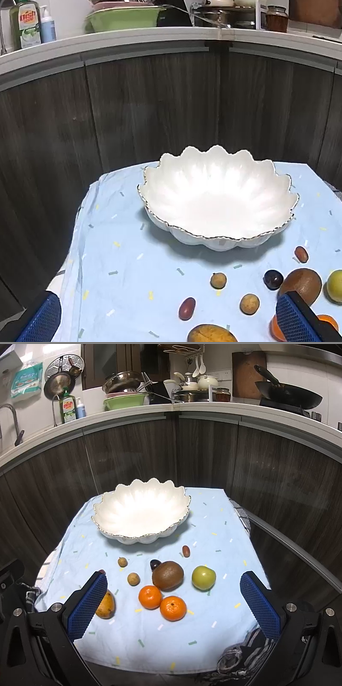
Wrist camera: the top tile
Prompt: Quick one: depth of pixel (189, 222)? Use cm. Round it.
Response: Roughly 46 cm.

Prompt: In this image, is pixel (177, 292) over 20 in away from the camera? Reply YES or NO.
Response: NO

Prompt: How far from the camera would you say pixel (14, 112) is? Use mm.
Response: 495 mm or so.

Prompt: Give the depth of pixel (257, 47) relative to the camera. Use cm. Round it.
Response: Pixel (257, 47) sits about 67 cm away.

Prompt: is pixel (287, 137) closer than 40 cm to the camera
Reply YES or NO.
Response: NO

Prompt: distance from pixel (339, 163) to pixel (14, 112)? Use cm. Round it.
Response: Best guess: 78 cm.

